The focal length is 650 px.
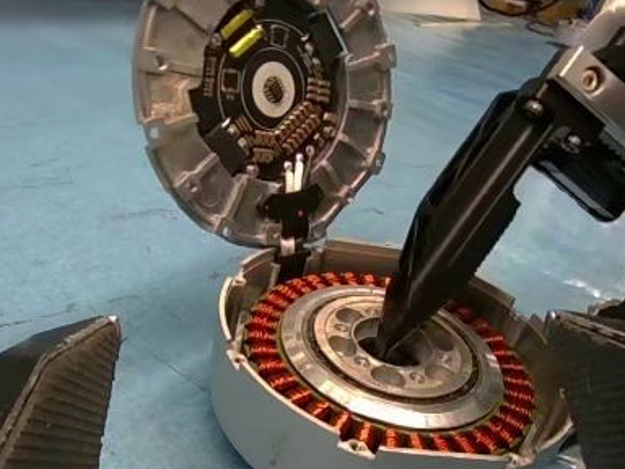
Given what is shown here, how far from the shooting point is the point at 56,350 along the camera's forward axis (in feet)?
0.265

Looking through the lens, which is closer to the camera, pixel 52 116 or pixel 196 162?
pixel 196 162

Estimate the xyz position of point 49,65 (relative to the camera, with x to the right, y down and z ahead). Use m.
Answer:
(-0.183, -0.118, 0.445)

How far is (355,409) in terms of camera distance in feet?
0.490

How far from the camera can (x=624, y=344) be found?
0.084m

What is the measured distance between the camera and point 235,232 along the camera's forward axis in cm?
19.1

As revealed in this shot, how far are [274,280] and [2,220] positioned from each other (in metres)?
0.125

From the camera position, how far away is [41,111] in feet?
1.194

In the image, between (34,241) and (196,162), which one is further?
(34,241)

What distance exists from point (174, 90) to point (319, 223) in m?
0.061

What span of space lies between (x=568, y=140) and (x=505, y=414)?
0.231 ft

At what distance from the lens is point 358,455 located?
138 mm

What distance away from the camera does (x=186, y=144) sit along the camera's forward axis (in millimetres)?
178

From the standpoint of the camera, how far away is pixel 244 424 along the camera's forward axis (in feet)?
0.501

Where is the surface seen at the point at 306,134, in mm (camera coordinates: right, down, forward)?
(-2, -30, 198)

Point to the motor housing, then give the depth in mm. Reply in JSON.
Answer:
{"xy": [388, 403], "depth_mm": 154}

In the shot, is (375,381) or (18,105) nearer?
(375,381)

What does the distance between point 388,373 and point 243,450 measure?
0.136 feet
